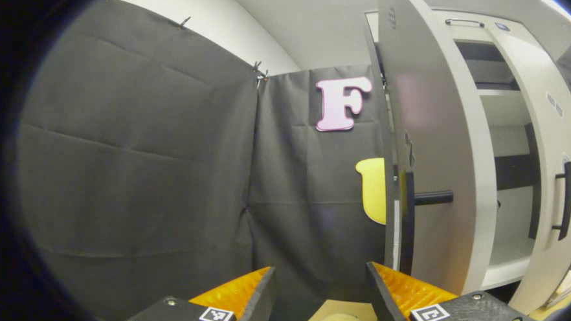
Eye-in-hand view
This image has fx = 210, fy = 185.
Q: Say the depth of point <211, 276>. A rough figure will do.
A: 71 centimetres.
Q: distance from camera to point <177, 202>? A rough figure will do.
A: 71 centimetres.
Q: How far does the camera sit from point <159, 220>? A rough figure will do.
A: 63 centimetres.
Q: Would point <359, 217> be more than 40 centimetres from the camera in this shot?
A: Yes.
